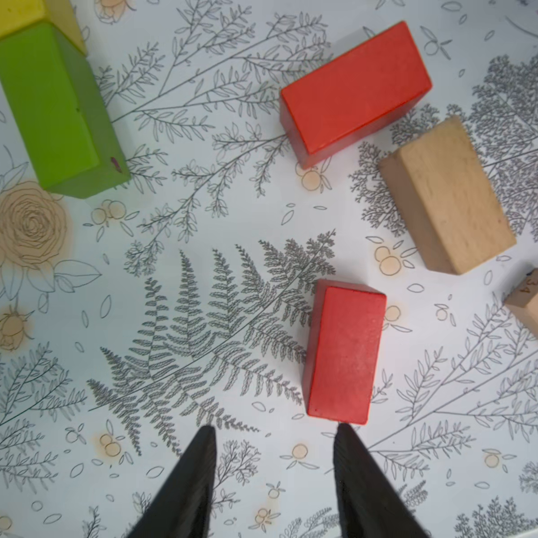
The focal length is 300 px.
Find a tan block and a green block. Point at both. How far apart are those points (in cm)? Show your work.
Tan block: at (437, 182), depth ≈ 13.0 cm
Green block: at (43, 70), depth ≈ 13.0 cm
Gap across the image ≈ 17.6 cm
Depth gap = 13.0 − 13.0 = 0.0 cm
Straight-line distance = √(gap across the image² + depth gap²) = √(17.6² + 0.0²) = 17.6 cm
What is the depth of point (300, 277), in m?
0.16
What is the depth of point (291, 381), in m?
0.17
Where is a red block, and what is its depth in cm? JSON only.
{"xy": [366, 88], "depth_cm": 12.9}
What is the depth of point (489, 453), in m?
0.17
